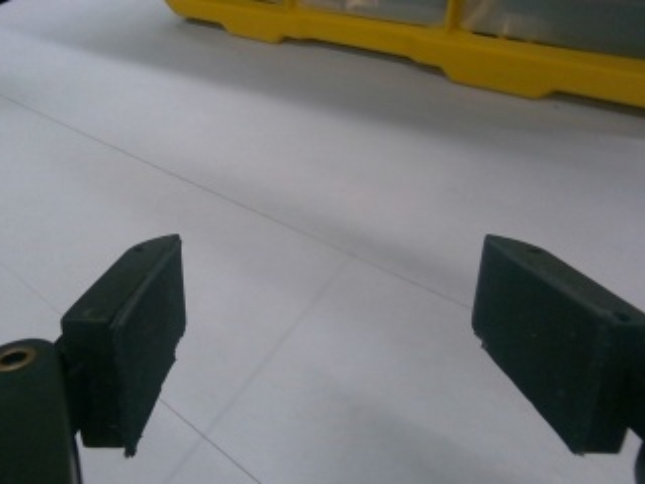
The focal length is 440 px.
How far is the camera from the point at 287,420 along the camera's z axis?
147mm

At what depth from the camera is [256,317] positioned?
176mm

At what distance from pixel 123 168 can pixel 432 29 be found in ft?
0.670

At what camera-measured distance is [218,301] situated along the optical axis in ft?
0.599

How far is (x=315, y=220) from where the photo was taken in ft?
0.684

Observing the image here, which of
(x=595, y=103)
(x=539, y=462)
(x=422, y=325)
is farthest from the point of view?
(x=595, y=103)

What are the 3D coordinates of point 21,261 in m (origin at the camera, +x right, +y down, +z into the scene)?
(-0.151, 0.010, 0.207)

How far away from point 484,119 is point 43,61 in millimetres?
360

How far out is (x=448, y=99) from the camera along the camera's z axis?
267 mm

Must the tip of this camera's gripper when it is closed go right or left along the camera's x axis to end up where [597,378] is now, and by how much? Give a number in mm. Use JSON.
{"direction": "right", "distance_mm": 44}

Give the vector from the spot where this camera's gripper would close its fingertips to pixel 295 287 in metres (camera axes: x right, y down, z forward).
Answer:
(-0.012, 0.011, 0.071)

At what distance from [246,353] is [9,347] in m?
0.106

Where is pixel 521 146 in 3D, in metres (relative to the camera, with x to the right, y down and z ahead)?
(0.102, -0.049, 0.234)

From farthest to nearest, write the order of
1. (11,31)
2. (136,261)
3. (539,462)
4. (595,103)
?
(11,31) → (595,103) → (539,462) → (136,261)

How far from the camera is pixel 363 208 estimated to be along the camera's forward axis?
0.694 ft

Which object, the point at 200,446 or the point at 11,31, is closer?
the point at 200,446

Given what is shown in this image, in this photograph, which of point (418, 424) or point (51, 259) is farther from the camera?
point (51, 259)

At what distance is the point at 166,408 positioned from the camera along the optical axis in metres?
0.152

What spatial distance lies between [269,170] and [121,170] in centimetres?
8.9

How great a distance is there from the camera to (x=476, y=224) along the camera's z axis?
7.86 inches

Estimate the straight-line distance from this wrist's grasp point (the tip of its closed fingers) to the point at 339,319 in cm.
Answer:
6.4

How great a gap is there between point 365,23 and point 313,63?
4.4cm

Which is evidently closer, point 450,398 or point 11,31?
point 450,398

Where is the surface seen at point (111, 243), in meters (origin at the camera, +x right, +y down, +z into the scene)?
(-0.105, 0.001, 0.211)

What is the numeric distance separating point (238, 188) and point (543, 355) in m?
0.174

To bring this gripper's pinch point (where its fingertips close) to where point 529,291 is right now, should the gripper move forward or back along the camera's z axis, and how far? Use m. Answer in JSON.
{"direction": "back", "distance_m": 0.024}

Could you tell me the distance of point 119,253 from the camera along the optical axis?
0.673 ft
